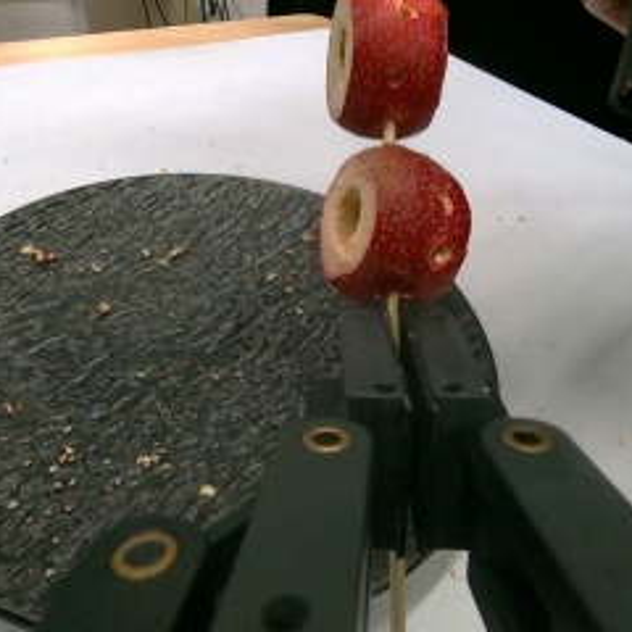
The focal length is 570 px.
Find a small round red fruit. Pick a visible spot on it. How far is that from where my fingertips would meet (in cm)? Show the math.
Where the fingertips would meet: pixel (383, 354), depth ~ 11.4 cm
Small round red fruit: pixel (393, 225), depth ~ 9.5 cm
Forward = object depth - fingertip depth = 9.5 - 11.4 = -1.9 cm
Right of the fingertips ~ 0.0 cm
Down from the fingertips ~ -2.3 cm
Straight-line distance = sqrt(forward**2 + right**2 + down**2) = sqrt((-1.9)**2 + 0.0**2 + (-2.3)**2) = 3.0 cm
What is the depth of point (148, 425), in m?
0.186
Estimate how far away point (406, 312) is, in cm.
9.9
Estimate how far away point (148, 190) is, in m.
0.264
